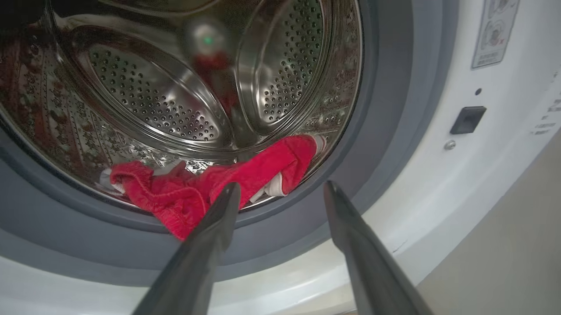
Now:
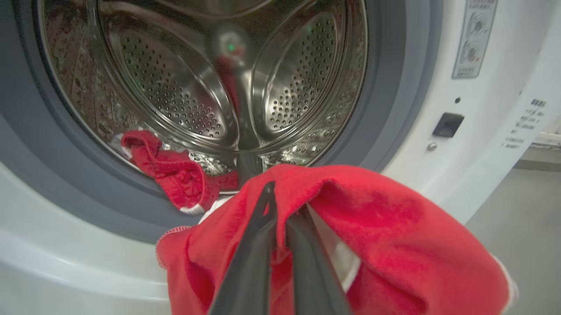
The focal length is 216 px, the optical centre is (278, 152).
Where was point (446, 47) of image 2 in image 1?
[464, 34]
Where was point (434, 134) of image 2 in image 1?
[453, 131]
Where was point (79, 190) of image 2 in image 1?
[69, 251]
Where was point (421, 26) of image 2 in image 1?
[433, 15]
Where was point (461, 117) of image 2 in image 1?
[482, 109]
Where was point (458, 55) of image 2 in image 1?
[479, 41]
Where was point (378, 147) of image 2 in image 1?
[388, 157]
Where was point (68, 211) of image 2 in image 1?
[66, 271]
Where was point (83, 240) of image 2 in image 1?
[91, 290]
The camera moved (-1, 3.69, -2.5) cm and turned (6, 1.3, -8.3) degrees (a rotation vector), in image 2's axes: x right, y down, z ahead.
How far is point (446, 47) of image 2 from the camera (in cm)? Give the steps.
In image 1: (464, 34)
Lens distortion: too large to triangulate
Depth by eye ≈ 14.8 cm
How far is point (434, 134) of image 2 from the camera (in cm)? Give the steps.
In image 1: (453, 131)
Lens distortion: small
With the camera's turn undone = (453, 131) rotated by (-6, -1.3, 8.3) degrees = (445, 178)
Shift in y = 178 - 134 = 44 px
Pixels from centre = 178 - 152 = 26 px
Depth = (focal length * move down - pixels from centre * move ahead) / shift = (216 * 3.69 - 26 * (-2.5)) / 44 = (797.04 - (-65)) / 44 = 862.04 / 44 = 19.6 cm
